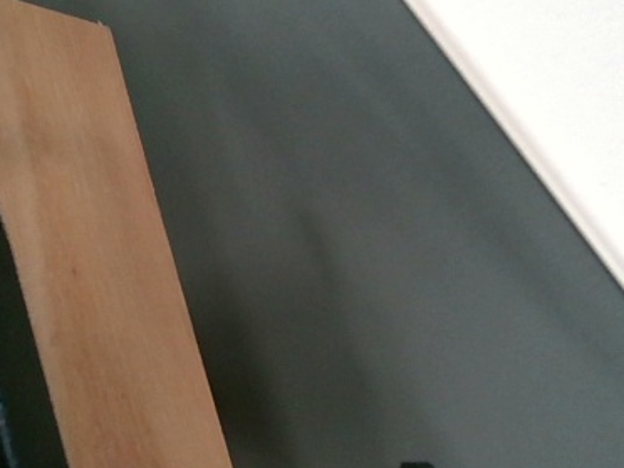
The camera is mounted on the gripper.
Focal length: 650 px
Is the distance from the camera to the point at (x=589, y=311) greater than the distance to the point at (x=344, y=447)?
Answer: No.
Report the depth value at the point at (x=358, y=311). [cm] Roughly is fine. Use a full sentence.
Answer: In this image, the depth of the point at (x=358, y=311) is roughly 37 centimeters.
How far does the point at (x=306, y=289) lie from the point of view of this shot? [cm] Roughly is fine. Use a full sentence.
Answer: The point at (x=306, y=289) sits 39 centimeters from the camera.
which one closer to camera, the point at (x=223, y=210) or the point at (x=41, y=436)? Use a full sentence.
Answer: Of the point at (x=223, y=210) and the point at (x=41, y=436), the shallower in depth is the point at (x=41, y=436).
